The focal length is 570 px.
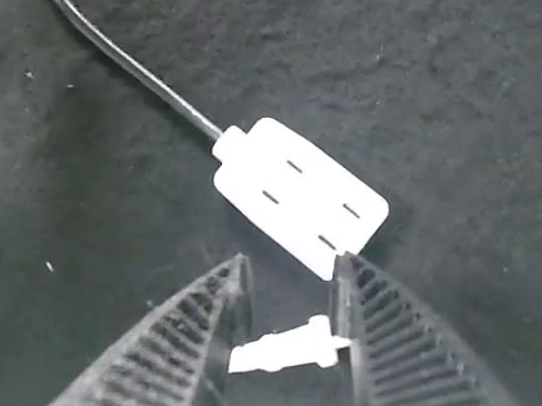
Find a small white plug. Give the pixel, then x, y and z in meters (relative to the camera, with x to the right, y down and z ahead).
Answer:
(284,350), at (0.004, 0.046, 0.180)

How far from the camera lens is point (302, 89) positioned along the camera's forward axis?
0.630ft

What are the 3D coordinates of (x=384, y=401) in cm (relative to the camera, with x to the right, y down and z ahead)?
(1.7, 3.0, 8.7)

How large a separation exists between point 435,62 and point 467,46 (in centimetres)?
1.2

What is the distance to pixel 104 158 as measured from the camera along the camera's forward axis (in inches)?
7.51

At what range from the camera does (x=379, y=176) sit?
0.615 ft

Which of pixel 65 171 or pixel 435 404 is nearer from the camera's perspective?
pixel 435 404

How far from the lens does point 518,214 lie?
18.4 cm

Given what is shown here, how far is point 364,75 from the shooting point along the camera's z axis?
0.19 meters

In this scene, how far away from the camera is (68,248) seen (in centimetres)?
18.7

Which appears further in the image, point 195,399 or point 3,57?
point 3,57

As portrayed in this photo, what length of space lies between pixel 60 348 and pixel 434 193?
0.13 metres

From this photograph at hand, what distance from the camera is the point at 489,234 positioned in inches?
7.23

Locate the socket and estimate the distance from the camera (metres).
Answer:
[301,199], 0.170 metres

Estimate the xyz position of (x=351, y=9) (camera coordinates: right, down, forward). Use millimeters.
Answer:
(28, -67, 195)

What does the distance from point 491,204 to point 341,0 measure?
3.39 inches

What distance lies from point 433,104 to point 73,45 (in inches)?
4.87

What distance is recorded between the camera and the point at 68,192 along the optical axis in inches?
7.46
